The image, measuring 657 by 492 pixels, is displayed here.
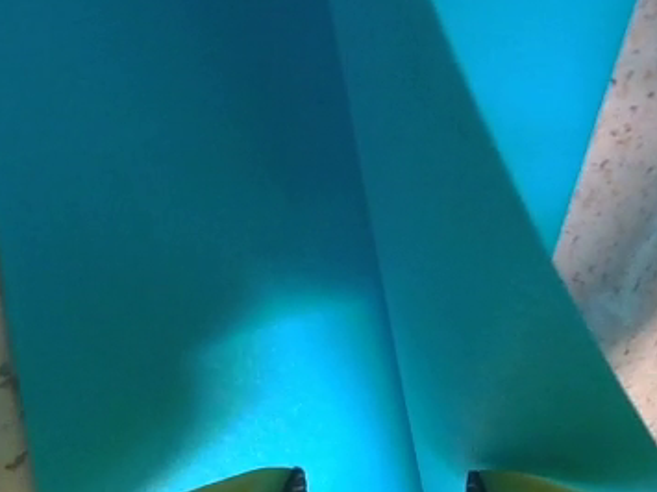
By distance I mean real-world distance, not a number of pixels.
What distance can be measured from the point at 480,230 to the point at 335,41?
3.2 cm

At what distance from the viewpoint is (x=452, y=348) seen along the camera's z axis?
0.106 metres

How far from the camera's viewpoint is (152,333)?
8.6 centimetres

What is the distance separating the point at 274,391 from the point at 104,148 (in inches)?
1.80

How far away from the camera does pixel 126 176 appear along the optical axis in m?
0.075

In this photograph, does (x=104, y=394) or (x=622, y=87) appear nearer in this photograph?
(x=104, y=394)

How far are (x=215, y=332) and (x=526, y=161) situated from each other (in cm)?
6.3

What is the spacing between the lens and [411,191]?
0.316 ft

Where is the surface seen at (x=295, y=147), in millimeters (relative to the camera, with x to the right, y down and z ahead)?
(-4, -12, 87)

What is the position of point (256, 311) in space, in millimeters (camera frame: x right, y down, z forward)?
(-9, 8, 94)

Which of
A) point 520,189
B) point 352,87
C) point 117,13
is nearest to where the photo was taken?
point 117,13

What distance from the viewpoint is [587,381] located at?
9.7 centimetres

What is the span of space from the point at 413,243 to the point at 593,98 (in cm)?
5.3

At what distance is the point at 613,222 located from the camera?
0.521ft

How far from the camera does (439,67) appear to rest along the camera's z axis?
0.299ft

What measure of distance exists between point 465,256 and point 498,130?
0.086 ft

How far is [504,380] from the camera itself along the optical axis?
0.103m

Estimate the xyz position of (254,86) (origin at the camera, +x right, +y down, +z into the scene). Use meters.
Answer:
(-0.008, -0.018, 0.080)

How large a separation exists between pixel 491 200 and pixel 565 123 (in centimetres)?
3.8

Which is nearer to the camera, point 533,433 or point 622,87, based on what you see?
point 533,433

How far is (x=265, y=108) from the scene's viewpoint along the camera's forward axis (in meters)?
0.082

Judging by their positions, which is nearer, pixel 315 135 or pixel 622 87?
pixel 315 135

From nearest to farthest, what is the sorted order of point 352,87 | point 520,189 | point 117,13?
point 117,13, point 352,87, point 520,189
